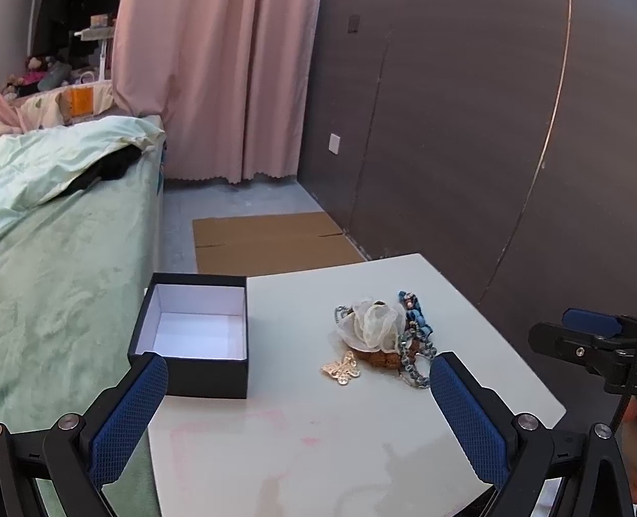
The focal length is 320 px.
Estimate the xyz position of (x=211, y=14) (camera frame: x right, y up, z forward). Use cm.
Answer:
(-47.9, 116.4, 109.4)

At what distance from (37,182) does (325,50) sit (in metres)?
1.47

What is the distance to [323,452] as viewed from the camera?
0.23 metres

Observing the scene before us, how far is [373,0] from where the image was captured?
977mm

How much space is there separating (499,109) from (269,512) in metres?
0.90

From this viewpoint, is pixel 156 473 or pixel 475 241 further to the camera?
pixel 475 241

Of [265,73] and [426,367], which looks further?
[265,73]

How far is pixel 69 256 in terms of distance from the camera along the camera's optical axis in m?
0.38

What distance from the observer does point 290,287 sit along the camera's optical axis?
1.353 feet

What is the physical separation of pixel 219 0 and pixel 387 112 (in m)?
0.98

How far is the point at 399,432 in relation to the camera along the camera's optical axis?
25.8 cm

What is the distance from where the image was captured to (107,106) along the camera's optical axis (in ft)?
4.01

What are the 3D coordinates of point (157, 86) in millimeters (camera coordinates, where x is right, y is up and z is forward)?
(-767, 848, 1220)

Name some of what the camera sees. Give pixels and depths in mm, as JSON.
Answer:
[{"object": "white table", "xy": [295, 444], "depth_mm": 236}, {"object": "dark panelled wall", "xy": [473, 138], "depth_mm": 747}, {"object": "open black box", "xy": [195, 334], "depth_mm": 314}]

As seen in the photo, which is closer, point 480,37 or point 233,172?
point 480,37

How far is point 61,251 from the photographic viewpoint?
15.03 inches

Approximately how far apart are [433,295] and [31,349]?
53.5cm

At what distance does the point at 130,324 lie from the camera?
31.3 cm
